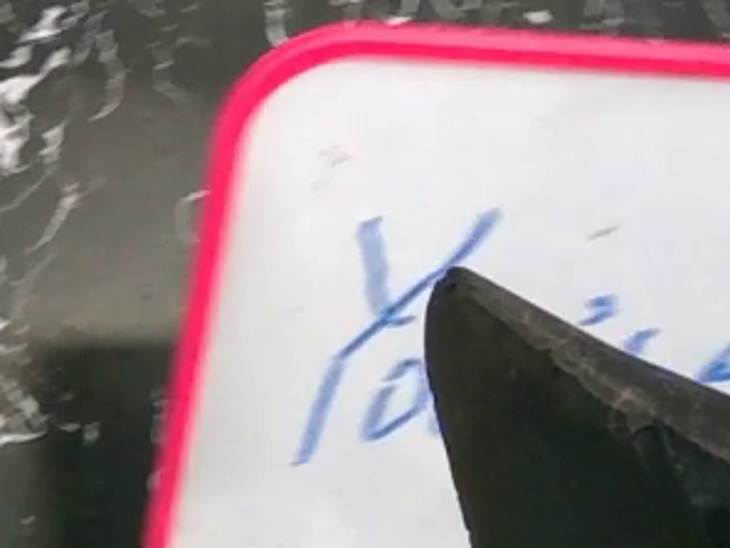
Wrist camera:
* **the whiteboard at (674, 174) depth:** 24 cm
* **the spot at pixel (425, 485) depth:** 29 cm
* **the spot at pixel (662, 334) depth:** 27 cm
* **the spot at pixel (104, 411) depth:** 41 cm
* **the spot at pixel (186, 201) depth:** 44 cm
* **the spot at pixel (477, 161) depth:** 23 cm
